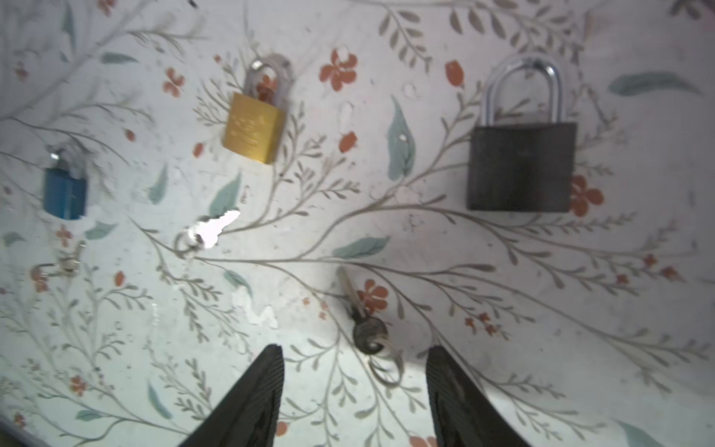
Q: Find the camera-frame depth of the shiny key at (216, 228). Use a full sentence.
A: The shiny key at (216, 228) appears at a camera distance of 5.3 inches.
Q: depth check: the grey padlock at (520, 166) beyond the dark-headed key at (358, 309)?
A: No.
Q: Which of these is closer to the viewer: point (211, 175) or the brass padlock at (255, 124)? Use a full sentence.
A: Weighing point (211, 175) against the brass padlock at (255, 124) for camera distance, the nearer is the brass padlock at (255, 124).
